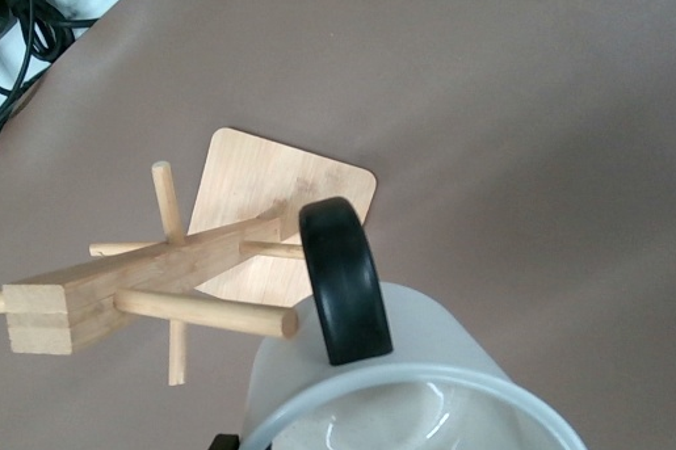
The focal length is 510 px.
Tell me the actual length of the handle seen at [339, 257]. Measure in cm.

Probably 4.1 cm.

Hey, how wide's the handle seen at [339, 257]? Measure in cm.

1.5 cm, roughly.

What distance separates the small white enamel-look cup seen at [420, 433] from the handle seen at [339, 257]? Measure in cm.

Approximately 11.4 cm.

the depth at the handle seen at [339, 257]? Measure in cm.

The handle seen at [339, 257] sits about 12.1 cm away.

